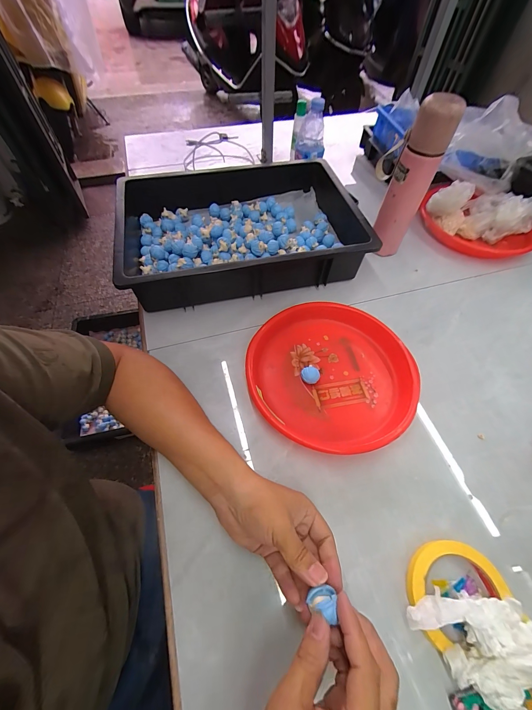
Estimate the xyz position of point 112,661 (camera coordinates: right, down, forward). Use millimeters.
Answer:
(-182, 363, 333)

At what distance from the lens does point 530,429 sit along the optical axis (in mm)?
416

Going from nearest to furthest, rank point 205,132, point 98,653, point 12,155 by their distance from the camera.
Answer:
point 98,653
point 205,132
point 12,155

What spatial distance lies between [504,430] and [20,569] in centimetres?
59.2

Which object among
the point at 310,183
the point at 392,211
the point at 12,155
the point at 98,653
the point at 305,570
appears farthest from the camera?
the point at 12,155

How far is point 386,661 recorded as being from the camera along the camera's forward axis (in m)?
0.225

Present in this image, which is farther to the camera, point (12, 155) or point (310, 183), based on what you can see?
point (12, 155)

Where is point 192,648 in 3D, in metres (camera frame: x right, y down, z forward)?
(-0.076, 0.303, 0.289)

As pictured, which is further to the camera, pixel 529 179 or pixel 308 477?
pixel 529 179

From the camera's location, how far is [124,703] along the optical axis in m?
0.354

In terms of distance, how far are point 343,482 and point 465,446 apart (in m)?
0.187

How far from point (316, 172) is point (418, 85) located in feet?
1.328

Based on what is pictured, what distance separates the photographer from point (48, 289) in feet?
4.826

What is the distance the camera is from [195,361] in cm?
46.6

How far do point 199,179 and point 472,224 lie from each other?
60.3 centimetres

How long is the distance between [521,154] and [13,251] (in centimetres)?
212.1

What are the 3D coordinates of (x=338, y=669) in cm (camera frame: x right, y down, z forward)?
(6.3, 27.6, 24.7)

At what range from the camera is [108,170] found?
2.031 metres

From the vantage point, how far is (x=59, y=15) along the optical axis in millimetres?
1600

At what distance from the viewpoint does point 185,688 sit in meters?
0.277

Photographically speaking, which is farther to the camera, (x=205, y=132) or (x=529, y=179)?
(x=205, y=132)

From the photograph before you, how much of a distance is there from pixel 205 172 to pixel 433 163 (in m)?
0.429

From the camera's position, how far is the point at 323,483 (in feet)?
1.233
